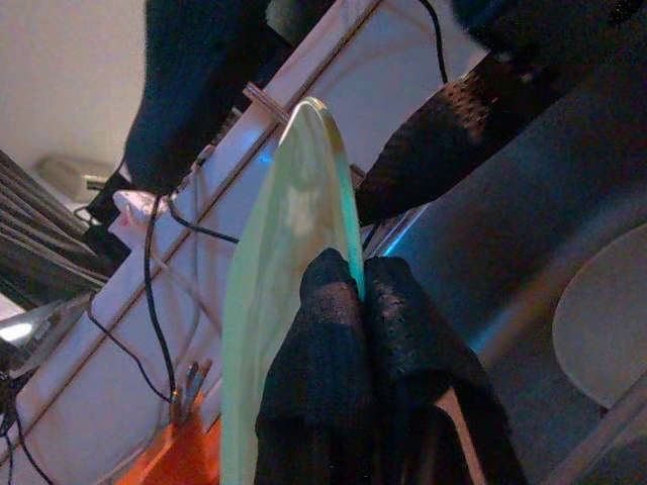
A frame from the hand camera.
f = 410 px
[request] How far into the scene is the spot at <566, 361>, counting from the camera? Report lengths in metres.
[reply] 0.323
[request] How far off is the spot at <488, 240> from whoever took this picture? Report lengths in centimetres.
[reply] 48.1
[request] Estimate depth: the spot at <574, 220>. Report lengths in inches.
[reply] 18.3
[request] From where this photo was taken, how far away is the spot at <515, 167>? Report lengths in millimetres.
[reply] 468
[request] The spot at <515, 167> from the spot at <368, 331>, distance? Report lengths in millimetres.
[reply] 464
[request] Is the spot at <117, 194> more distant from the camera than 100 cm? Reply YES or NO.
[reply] NO
